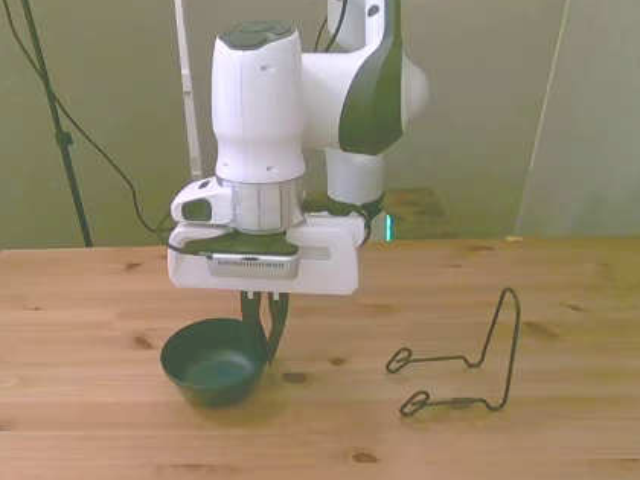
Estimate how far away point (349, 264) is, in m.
0.594
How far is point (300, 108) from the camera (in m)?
0.538
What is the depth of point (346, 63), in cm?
57.6
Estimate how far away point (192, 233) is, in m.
0.597
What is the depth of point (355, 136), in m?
0.582
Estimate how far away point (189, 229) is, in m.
0.594
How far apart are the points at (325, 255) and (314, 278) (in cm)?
2.6
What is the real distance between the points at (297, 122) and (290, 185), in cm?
5.6
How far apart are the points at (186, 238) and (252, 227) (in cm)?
7.9
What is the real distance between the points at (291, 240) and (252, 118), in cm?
12.9
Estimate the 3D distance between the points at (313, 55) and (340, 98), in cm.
6.2
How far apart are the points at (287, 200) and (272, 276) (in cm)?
8.9
